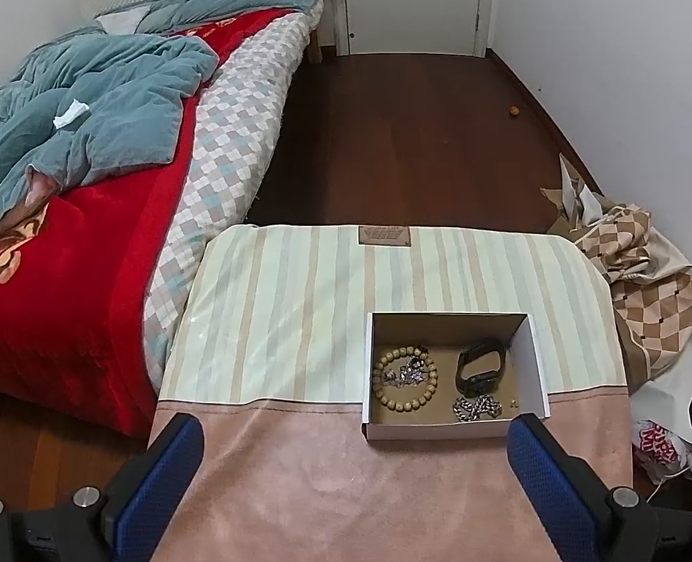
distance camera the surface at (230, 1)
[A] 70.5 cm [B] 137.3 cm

B

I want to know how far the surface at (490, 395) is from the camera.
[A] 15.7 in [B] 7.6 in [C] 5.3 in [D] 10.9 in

A

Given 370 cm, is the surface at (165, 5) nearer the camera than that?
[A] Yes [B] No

A

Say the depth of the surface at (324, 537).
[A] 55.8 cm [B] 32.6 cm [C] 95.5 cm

B

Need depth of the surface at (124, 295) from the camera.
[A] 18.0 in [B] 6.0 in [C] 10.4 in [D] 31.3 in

A

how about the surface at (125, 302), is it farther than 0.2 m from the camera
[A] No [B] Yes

B

